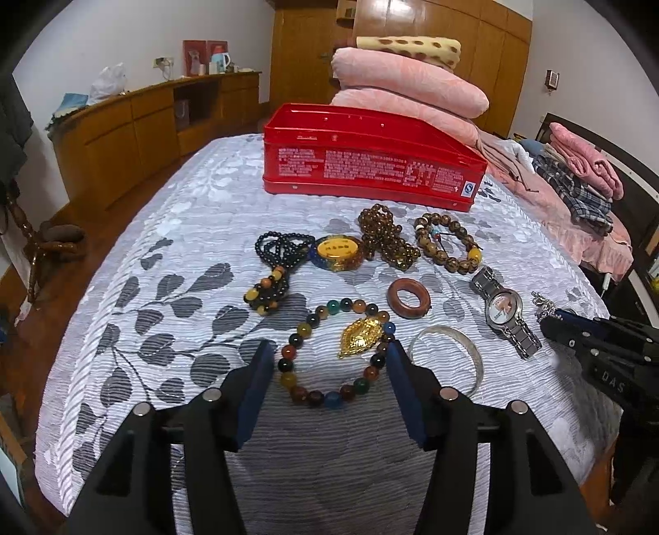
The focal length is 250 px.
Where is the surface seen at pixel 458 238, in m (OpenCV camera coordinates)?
(0.127, -0.041, 0.225)

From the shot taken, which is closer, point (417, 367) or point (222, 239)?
point (417, 367)

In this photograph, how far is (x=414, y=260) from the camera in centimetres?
19.0

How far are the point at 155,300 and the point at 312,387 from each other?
4.54 inches

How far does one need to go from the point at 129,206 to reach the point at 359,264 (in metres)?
1.48

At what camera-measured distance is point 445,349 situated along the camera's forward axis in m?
0.14

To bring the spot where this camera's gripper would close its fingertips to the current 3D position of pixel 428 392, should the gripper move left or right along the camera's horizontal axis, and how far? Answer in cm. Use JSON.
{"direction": "right", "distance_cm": 3.4}

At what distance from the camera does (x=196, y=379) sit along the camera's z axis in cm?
10.8

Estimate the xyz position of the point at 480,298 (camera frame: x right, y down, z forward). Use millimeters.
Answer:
(117, 14, 170)

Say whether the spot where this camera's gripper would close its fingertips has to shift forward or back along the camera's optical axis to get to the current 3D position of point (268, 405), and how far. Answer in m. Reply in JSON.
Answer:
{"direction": "back", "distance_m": 0.025}

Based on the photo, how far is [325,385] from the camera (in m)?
0.12

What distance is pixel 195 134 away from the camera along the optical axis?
4.965ft

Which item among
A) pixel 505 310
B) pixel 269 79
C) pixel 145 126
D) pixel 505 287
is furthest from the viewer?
pixel 269 79

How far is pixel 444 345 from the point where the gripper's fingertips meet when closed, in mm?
71

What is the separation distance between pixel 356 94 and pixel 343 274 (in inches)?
38.70

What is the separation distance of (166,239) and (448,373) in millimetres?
229

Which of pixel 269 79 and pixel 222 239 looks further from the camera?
pixel 269 79

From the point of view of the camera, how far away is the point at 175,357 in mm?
114

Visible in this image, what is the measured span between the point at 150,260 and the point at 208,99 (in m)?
2.35

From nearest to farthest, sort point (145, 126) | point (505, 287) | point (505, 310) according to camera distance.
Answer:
point (505, 310) → point (505, 287) → point (145, 126)

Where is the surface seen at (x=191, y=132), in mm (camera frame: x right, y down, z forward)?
(-1050, -1123, 1462)

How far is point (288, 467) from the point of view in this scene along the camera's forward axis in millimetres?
86

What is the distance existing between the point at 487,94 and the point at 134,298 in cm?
384.7

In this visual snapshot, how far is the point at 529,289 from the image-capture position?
185mm

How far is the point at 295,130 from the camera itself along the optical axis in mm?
197

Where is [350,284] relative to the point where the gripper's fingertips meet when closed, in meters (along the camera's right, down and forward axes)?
(0.014, -0.032, 0.037)

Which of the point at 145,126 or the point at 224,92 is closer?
the point at 145,126
